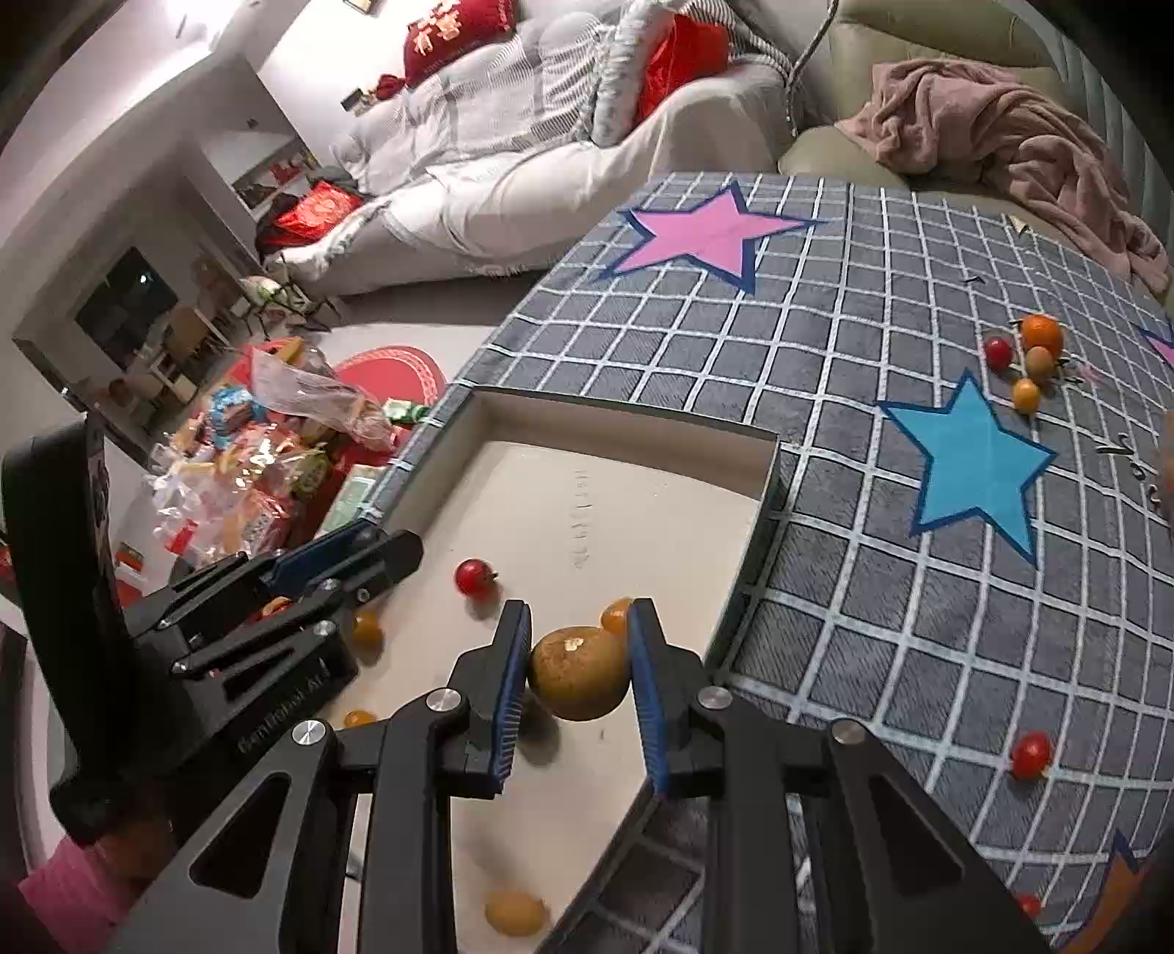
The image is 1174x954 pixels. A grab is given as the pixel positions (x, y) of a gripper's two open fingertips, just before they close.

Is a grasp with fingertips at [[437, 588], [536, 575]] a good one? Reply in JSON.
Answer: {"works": true}

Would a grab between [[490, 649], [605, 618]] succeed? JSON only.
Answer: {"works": false, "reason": "misses"}

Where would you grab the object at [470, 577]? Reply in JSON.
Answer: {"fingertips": [[462, 616], [505, 554]]}

